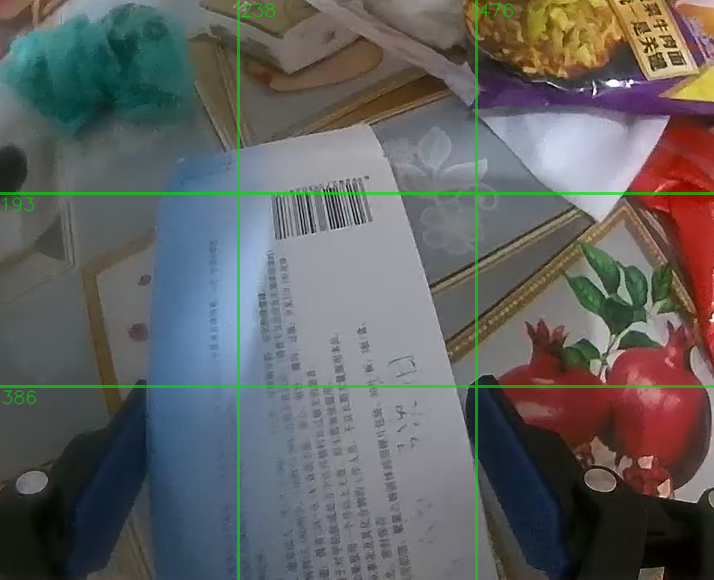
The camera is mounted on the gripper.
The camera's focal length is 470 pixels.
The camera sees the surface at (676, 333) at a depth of one hundred sixty-one millimetres.
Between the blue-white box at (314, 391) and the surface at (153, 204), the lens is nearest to the blue-white box at (314, 391).
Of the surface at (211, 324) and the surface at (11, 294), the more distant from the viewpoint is the surface at (11, 294).
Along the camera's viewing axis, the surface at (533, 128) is one hundred ninety-four millimetres out.
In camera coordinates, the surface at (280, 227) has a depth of one hundred twenty-five millimetres.
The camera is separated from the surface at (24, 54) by one hundred eighty-eight millimetres.
